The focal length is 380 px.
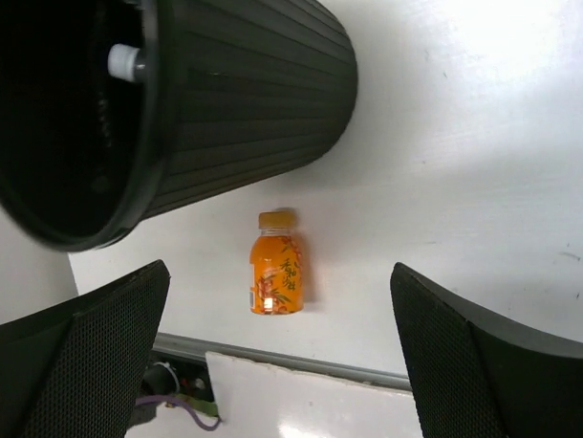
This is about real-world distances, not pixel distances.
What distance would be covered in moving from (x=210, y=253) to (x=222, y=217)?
0.07 m

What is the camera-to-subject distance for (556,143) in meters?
0.30

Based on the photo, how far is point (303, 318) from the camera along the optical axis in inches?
19.21

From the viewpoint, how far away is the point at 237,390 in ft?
1.91

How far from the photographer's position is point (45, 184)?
0.30 m

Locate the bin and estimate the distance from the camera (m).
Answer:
[256, 97], 0.223 m

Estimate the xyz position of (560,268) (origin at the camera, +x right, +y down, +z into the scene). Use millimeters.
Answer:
(234, 43, 319)

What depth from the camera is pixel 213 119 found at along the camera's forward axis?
19.2 cm

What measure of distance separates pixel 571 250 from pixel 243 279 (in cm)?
38.2

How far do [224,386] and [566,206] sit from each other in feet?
1.73

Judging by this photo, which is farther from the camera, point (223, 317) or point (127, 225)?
point (223, 317)

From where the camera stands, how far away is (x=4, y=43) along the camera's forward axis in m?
0.29

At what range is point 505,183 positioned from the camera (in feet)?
1.08

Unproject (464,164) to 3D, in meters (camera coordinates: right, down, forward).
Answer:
(0.160, -0.051, 0.344)

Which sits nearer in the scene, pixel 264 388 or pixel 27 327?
pixel 27 327

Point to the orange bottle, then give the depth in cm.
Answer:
(275, 274), 41.8 cm

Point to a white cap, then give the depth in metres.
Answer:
(125, 61), 0.348 metres

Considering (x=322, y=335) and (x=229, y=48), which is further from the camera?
(x=322, y=335)

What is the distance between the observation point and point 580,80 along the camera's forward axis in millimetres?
287

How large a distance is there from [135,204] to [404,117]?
0.28m
